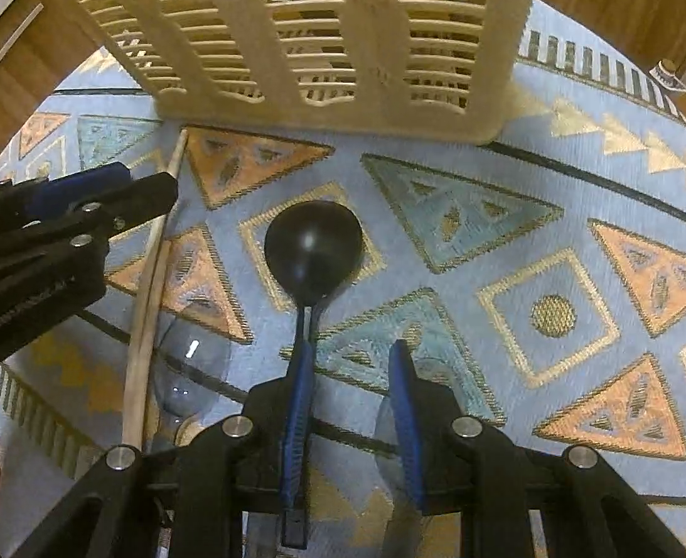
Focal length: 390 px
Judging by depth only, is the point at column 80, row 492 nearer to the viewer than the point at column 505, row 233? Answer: Yes.
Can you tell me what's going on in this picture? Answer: A black gripper is held over a patterned blue tablecloth with a black spoon, clear spoons, thin wooden sticks and a yellowish plastic basket on it.
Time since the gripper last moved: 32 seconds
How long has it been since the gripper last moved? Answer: It has been 32 seconds since the gripper last moved.
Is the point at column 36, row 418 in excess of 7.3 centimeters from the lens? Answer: Yes.
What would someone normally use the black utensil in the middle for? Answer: Scooping or eating food
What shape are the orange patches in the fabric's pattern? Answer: The orange patches are triangles.
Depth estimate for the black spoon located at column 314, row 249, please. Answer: 14.8 centimeters.
